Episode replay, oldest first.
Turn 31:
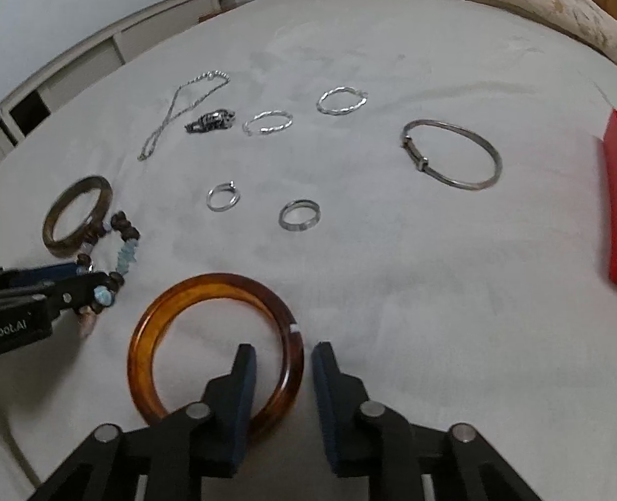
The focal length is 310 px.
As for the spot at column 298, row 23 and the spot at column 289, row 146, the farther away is the spot at column 298, row 23.
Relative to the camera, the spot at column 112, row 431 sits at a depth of 56 mm.
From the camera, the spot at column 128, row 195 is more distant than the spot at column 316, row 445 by 99 mm.
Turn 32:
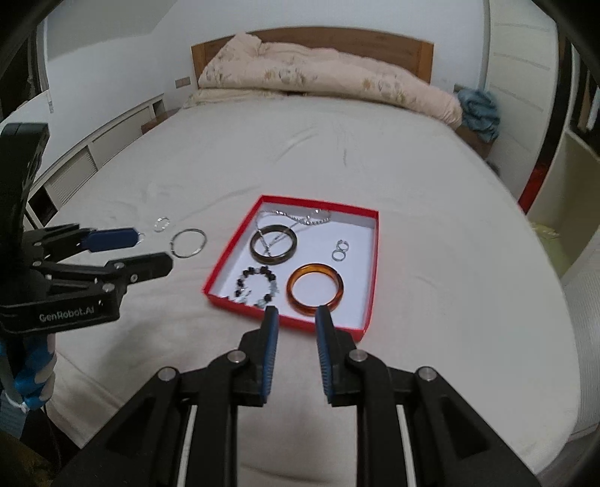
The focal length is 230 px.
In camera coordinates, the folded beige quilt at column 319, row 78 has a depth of 987 mm.
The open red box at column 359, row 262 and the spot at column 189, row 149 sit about 676 mm from each other.
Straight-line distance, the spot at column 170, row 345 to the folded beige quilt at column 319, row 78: 1328 mm.
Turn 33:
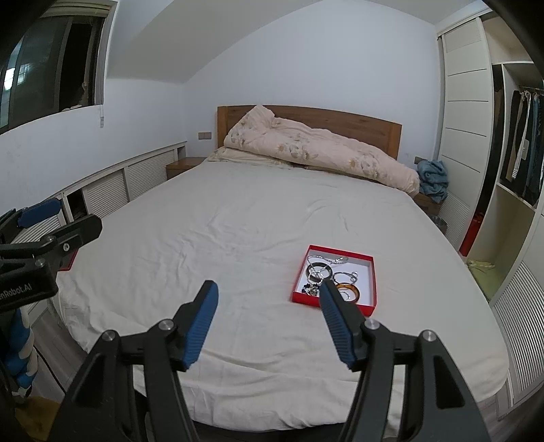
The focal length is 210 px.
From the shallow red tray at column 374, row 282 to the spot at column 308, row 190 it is 763 mm.
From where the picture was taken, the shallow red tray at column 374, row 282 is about 483 mm away.
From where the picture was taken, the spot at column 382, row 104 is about 1490 mm away.
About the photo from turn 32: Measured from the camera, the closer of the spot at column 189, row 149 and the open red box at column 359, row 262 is the open red box at column 359, row 262.
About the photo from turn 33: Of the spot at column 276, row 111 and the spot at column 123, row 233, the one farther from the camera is the spot at column 276, row 111.
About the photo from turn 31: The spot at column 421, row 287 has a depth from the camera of 120 mm.
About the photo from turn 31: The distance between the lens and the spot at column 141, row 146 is 230 mm.
